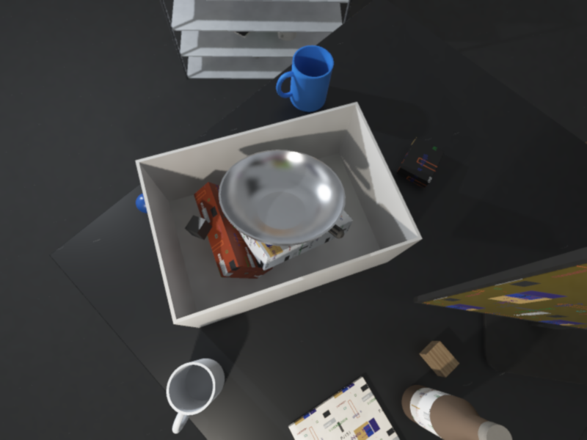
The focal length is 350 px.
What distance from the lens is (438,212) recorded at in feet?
2.401

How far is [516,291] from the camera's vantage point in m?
0.370

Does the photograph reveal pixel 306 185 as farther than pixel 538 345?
No

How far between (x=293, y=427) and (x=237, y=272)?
0.275 metres

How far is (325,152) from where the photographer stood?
0.738 m

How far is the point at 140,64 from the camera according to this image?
64.76 inches

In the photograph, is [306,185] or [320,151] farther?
[320,151]

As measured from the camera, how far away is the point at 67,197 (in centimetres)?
141.5

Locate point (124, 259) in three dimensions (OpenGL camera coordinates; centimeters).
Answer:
(-32.2, -7.5, -66.4)

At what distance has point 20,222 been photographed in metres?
1.371

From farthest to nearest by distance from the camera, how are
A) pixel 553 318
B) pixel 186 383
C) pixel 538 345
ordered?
pixel 538 345 > pixel 186 383 > pixel 553 318

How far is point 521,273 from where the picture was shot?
12.19 inches

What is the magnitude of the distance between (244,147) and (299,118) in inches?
4.27

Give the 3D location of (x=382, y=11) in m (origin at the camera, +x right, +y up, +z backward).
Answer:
(0.232, 0.544, -0.907)

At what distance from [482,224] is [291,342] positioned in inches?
18.19

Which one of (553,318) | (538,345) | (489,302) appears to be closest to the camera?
(489,302)

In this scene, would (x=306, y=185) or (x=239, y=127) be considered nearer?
(x=306, y=185)

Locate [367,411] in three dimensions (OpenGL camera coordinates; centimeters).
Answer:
(12.7, -32.6, -59.3)

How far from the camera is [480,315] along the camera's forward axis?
0.667 meters

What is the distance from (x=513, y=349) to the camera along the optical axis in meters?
0.641

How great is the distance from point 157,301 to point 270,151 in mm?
344

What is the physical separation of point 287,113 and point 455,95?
0.407 metres

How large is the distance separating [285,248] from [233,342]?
214 millimetres
